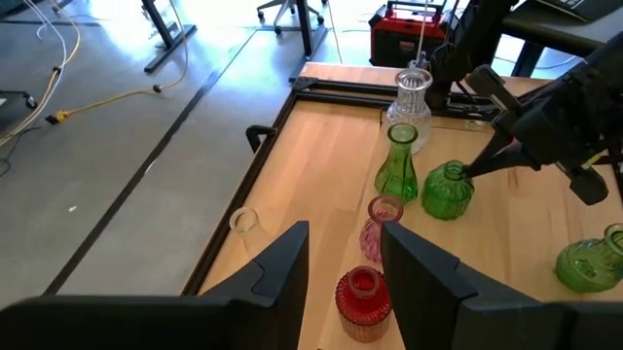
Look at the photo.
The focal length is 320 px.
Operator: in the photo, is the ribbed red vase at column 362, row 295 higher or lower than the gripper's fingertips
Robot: Lower.
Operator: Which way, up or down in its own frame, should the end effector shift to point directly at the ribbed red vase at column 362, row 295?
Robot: down
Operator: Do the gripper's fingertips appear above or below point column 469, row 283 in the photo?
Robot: Above.
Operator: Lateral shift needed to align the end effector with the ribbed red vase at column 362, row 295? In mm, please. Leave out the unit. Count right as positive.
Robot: +35
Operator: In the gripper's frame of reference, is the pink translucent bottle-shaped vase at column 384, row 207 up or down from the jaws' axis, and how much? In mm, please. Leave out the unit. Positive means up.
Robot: -95
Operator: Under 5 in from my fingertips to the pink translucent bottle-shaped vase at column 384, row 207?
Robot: Nope.
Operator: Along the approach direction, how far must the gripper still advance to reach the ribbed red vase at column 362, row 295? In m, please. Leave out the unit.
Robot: 0.144
